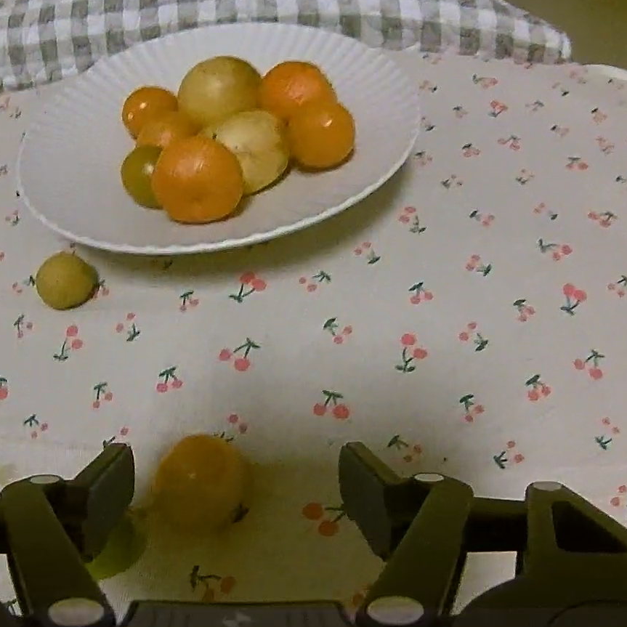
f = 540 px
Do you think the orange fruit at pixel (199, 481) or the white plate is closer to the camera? the orange fruit
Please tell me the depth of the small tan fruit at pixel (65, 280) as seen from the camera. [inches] 10 inches
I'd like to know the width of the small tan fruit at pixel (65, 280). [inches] 1 inch
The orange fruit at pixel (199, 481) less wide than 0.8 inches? nope
